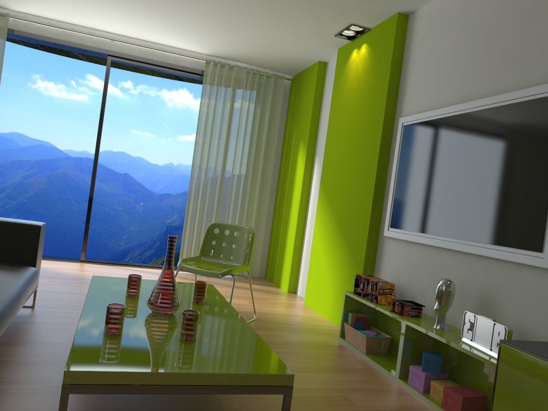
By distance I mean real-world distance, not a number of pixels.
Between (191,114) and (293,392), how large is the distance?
10.1m

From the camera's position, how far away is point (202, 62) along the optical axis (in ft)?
19.1

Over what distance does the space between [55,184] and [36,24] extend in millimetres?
6378

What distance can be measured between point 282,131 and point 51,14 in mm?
2917

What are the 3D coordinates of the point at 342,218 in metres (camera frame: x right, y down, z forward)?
(0.62, 0.12, 4.29)

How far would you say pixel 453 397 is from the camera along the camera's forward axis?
2457 mm

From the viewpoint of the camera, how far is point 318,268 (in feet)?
15.2

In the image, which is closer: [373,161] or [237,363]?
[237,363]

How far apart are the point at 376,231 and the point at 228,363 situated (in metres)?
2.29

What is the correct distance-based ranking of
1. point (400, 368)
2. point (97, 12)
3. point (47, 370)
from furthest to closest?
point (97, 12) → point (400, 368) → point (47, 370)

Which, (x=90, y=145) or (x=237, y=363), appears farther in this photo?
(x=90, y=145)

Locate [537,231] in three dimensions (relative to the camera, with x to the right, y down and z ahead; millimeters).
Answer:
(1321, 130, 2378)

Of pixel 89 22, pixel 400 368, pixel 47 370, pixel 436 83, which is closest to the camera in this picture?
pixel 47 370

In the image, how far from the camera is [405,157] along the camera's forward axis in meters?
3.58

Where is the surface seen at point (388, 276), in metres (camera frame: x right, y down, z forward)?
(0.88, 0.54, 3.64)

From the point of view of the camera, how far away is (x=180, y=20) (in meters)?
4.66

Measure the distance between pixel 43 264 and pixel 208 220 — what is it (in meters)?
1.88

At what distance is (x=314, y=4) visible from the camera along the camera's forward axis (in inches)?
153

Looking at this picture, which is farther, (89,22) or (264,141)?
(264,141)

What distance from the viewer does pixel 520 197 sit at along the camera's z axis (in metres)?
2.51

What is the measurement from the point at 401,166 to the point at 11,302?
2712mm

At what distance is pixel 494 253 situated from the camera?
2.63 meters

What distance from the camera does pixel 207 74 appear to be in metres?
5.74
